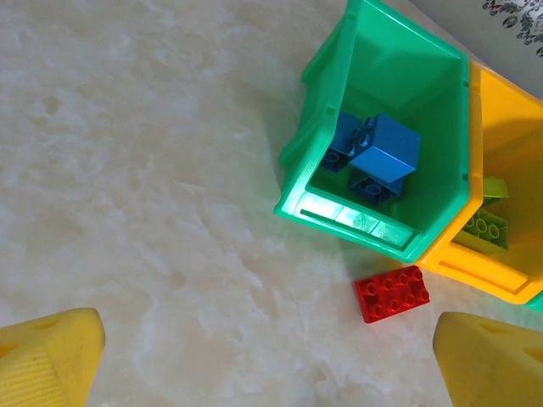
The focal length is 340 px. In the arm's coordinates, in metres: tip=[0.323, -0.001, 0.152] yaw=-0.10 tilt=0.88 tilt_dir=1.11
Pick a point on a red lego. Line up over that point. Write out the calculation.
Red lego: at (391, 293)
Going straight down, the gripper lands at: (183, 326)
Error right in the picture ~ 0.152 m
Error up in the picture ~ 0.025 m
Picture right, in the arm's axes = (cos(yaw), sin(yaw)) = (cos(-0.10), sin(-0.10)) = (0.995, -0.100)
Picture up, in the arm's axes = (-sin(yaw), cos(yaw)) = (0.100, 0.995)
Move = error right * picture right + error up * picture up = 0.152 * (0.995, -0.100) + 0.025 * (0.100, 0.995) = (0.154, 0.010) m
Target = tip + move = (0.323, -0.001) + (0.154, 0.010) = (0.477, 0.009) m
Length of the move = sqrt(0.154**2 + 0.010**2) = 0.154 m
Lined up to begin with (within 0.02 m)? 0.154 >= 0.02, so no
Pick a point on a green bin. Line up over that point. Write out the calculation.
Green bin: at (407, 85)
Going straight down, the gripper lands at: (183, 326)
Error right in the picture ~ 0.175 m
Error up in the picture ~ 0.211 m
Picture right, in the arm's axes = (cos(yaw), sin(yaw)) = (cos(-0.10), sin(-0.10)) = (0.995, -0.100)
Picture up, in the arm's axes = (-sin(yaw), cos(yaw)) = (0.100, 0.995)
Move = error right * picture right + error up * picture up = 0.175 * (0.995, -0.100) + 0.211 * (0.100, 0.995) = (0.195, 0.192) m
Target = tip + move = (0.323, -0.001) + (0.195, 0.192) = (0.518, 0.191) m
Length of the move = sqrt(0.195**2 + 0.192**2) = 0.274 m
Lined up to begin with (within 0.02 m)? 0.274 >= 0.02, so no
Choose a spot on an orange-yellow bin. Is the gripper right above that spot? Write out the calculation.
Orange-yellow bin: at (500, 211)
Going straight down, the gripper lands at: (183, 326)
Error right in the picture ~ 0.299 m
Error up in the picture ~ 0.111 m
Picture right, in the arm's axes = (cos(yaw), sin(yaw)) = (cos(-0.10), sin(-0.10)) = (0.995, -0.100)
Picture up, in the arm's axes = (-sin(yaw), cos(yaw)) = (0.100, 0.995)
Move = error right * picture right + error up * picture up = 0.299 * (0.995, -0.100) + 0.111 * (0.100, 0.995) = (0.309, 0.081) m
Target = tip + move = (0.323, -0.001) + (0.309, 0.081) = (0.632, 0.080) m
Length of the move = sqrt(0.309**2 + 0.081**2) = 0.319 m
Lined up (within 0.02 m)? 0.319 >= 0.02, so no
